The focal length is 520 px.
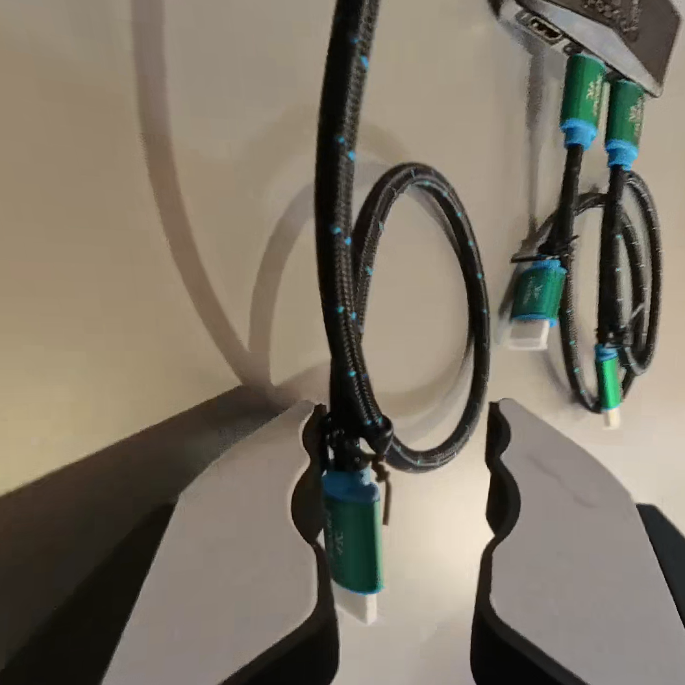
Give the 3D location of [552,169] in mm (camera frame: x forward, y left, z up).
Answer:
(249, -100, 77)

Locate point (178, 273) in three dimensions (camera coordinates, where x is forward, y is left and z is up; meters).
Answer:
(0.133, 0.036, 0.014)

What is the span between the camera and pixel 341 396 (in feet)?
0.399

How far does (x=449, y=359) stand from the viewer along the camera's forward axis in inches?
7.73

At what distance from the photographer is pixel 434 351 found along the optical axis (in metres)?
0.191

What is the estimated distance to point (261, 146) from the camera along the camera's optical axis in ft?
0.493

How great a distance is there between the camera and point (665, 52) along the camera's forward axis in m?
0.241

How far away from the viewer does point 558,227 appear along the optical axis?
8.87 inches

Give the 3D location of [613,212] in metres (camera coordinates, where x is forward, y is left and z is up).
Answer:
(0.237, -0.125, 0.056)

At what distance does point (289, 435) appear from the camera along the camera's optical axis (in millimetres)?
113

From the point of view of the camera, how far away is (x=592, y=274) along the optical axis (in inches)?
10.88

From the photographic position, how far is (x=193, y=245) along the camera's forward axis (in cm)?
13.6
